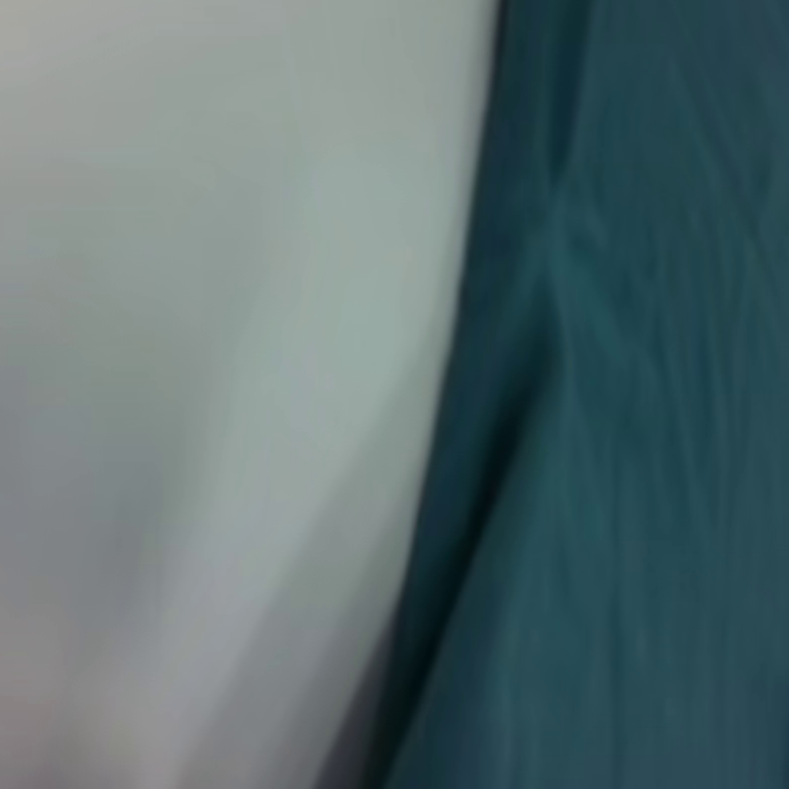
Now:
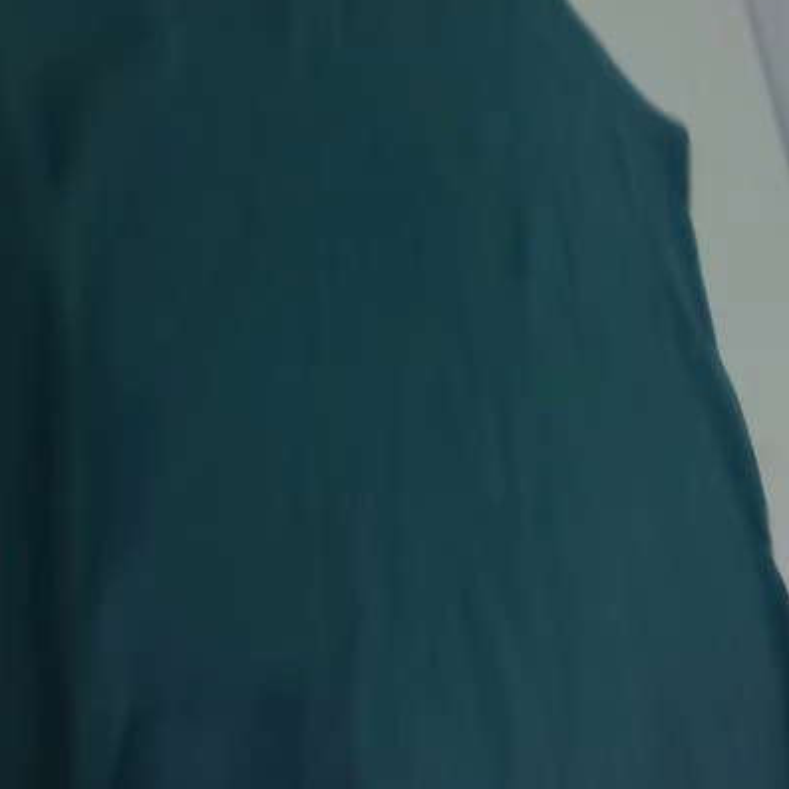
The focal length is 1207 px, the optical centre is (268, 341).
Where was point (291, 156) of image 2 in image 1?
[671, 158]
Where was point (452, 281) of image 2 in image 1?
[733, 312]
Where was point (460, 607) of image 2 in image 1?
[702, 538]
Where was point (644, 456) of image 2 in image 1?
out of view
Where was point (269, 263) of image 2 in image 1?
[650, 221]
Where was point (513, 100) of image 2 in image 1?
[786, 210]
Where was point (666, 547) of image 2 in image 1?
out of view
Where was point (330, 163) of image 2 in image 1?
[688, 179]
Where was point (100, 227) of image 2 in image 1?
[585, 132]
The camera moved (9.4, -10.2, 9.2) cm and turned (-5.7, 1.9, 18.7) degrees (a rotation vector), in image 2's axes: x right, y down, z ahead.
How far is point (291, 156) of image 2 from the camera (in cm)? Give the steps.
Same point in image 1: (671, 158)
Lens distortion: small
Corrected for the turn = (671, 158) rotated by (5.7, -1.9, -18.7) degrees = (537, -79)
Disparity in x = 537 − 291 = 246 px
Pixels from centre = 537 − 268 = 269 px
Depth = (focal length × move right − pixels from centre × move ahead) / disparity = (1207 × 9.4 − 269 × 9.2) / 246 = (11345.8 − 2474.8) / 246 = 8871 / 246 = 36.1 cm
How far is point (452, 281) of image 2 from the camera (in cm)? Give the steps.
Same point in image 1: (733, 312)
Lens distortion: small
Corrected for the turn = (733, 312) rotated by (5.7, -1.9, -18.7) degrees = (641, 52)
Disparity in y = 52 − 281 = -229 px
Pixels from centre = 52 − 341 = -289 px
Depth = (focal length × move down − pixels from centre × move ahead) / disparity = (1207 × (-10.2) − (-289) × 9.2) / (-229) = (-12311.4 − (-2658.8)) / (-229) = -9652.6 / (-229) = 42.2 cm
